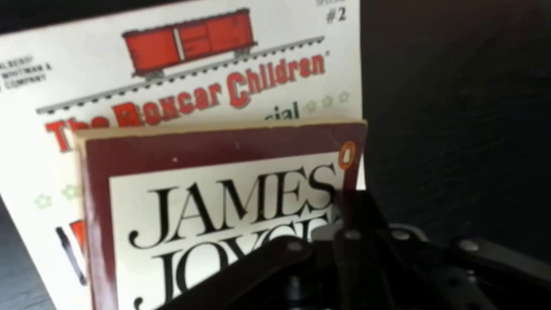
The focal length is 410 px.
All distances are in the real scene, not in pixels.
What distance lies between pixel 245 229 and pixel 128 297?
0.147ft

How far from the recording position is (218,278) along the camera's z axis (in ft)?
0.340

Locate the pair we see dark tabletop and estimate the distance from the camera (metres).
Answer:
(464, 111), 0.244 metres

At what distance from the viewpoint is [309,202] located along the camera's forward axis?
0.163m

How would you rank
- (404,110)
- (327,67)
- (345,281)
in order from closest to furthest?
(345,281), (327,67), (404,110)

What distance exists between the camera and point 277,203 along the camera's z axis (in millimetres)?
155

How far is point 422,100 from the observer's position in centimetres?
22.3

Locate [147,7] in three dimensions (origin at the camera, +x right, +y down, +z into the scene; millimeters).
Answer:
(-42, -48, 138)

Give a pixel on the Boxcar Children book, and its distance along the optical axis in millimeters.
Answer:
[182, 80], 138 millimeters

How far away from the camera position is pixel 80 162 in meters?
0.126

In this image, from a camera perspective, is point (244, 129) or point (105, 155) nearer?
point (105, 155)

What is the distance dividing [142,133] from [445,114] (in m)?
0.176

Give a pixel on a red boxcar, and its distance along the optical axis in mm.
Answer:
(190, 41), 137 mm

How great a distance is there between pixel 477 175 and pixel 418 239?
16.7cm

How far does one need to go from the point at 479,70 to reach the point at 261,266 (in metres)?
0.199

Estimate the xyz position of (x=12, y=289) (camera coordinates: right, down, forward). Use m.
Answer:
(-0.085, 0.043, 0.131)

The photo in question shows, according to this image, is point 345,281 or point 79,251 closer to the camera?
point 345,281

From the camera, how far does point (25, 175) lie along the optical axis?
122mm

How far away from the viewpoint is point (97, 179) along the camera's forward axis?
11.8 centimetres

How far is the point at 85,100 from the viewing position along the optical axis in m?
0.125
